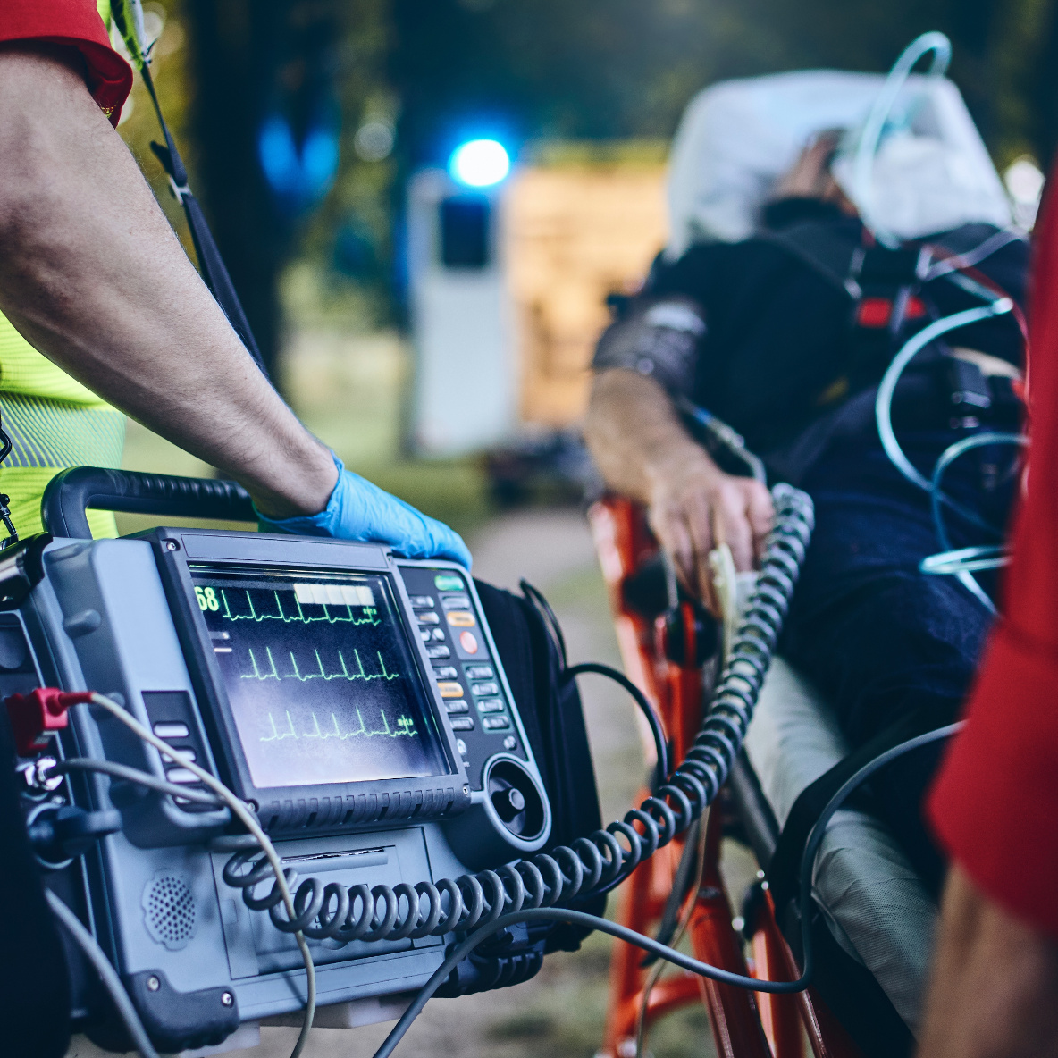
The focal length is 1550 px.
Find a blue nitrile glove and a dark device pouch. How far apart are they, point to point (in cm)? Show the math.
Blue nitrile glove: at (374, 521), depth ≈ 97.7 cm
Dark device pouch: at (558, 774), depth ≈ 95.0 cm
Offset in the image plane ≈ 19.3 cm
Depth offset = 97.7 - 95.0 = 2.7 cm
Distance = sqrt(offset in the image plane^2 + depth offset^2) = sqrt(19.3^2 + 2.7^2) = 19.5 cm
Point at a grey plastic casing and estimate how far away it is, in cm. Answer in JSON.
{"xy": [170, 843], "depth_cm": 76.8}
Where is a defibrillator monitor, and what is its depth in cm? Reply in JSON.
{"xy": [335, 678], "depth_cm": 87.2}
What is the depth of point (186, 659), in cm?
80.7
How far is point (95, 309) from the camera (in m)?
0.81
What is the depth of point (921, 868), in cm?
95.6
